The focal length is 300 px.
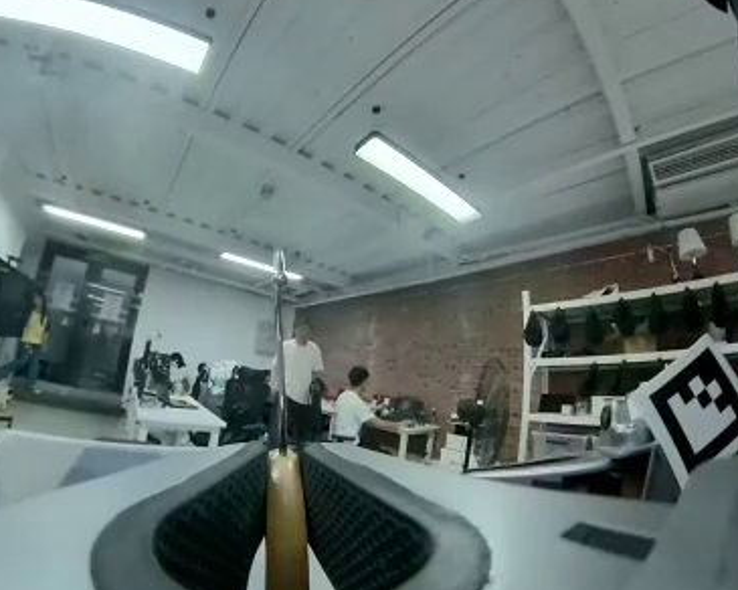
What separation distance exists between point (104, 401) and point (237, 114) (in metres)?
4.53

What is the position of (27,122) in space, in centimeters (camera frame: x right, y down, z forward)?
(-273.5, -153.3, 129.9)

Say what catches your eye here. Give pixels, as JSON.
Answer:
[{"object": "hanger", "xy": [288, 588]}]

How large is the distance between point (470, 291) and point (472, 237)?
62.3 cm

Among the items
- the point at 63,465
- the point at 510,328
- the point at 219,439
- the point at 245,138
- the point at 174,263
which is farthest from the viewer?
the point at 174,263

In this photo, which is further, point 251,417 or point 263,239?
point 263,239

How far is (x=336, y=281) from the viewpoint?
5.00 metres

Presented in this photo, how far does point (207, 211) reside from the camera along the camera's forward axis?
310.1 cm

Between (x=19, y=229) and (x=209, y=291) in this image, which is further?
(x=209, y=291)

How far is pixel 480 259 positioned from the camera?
3.59 meters

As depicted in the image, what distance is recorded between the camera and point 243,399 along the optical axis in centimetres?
267.3

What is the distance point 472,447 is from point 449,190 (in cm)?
182.7

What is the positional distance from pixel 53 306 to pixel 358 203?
184.37 inches

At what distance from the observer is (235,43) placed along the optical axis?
1.29 m

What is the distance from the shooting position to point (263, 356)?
5.38 m

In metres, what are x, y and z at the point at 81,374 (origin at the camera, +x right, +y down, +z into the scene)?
(-4.219, 1.279, 3.190)

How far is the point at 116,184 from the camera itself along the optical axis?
7.933ft

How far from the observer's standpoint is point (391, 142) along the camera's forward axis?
1722 millimetres
